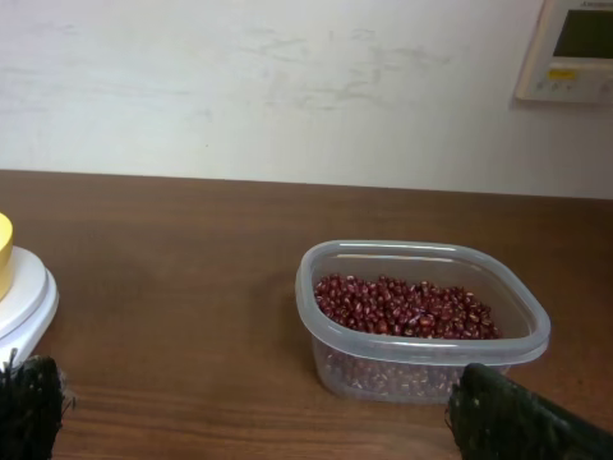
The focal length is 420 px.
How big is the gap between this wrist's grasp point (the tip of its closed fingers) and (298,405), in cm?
21.4

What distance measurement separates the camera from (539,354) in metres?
0.263

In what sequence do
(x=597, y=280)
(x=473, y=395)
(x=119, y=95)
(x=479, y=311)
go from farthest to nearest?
(x=119, y=95) > (x=597, y=280) > (x=479, y=311) > (x=473, y=395)

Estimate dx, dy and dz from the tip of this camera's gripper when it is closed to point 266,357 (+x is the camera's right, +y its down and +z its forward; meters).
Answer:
(-0.022, 0.065, 0.230)

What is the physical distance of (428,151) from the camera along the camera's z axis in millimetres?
624

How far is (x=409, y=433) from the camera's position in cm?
28.1

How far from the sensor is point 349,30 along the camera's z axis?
0.533 meters

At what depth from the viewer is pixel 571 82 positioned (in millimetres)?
588

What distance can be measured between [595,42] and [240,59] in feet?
1.485

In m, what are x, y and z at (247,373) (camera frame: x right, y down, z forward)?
(-0.045, 0.107, 0.307)

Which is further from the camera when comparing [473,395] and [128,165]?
[128,165]

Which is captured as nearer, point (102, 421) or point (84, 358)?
point (102, 421)

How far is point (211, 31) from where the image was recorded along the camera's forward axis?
1.702ft

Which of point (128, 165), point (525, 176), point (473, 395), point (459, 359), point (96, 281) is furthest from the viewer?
point (525, 176)

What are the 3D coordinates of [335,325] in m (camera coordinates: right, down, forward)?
(0.017, 0.058, 0.257)

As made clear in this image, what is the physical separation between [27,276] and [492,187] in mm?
622

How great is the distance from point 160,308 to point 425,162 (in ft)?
1.452

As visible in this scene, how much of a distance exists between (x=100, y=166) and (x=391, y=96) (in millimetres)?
433

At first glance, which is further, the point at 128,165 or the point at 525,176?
the point at 525,176

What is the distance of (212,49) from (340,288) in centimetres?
37.4

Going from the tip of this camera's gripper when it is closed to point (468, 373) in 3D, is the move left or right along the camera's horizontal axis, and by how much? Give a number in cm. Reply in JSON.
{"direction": "right", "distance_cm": 4.6}

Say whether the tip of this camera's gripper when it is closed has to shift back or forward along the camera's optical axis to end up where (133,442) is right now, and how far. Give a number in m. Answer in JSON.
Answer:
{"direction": "forward", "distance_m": 0.155}

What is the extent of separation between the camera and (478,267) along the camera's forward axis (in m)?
0.342

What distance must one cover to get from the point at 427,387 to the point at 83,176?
1.762 feet

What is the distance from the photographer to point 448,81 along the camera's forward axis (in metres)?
0.576

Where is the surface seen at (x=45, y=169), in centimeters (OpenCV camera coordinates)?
(-39.6, -9.2, 58.8)

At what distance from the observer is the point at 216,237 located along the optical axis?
473mm
